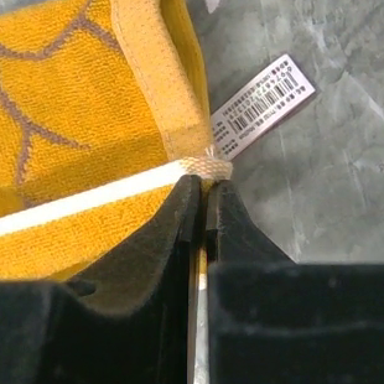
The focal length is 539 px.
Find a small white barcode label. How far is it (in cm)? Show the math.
Pixel: (263, 105)
Edges: (242, 87), (272, 127)
Apparent size = √((272 − 242)² + (127 − 87)²) = 50 px
Actual size ≈ 1.7 cm
Distance from the camera = focal length × actual size ÷ apparent size = 539 × 1.7 ÷ 50 = 18.3 cm
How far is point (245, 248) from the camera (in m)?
0.091
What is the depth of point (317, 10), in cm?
16.7
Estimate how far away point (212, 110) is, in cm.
18.0
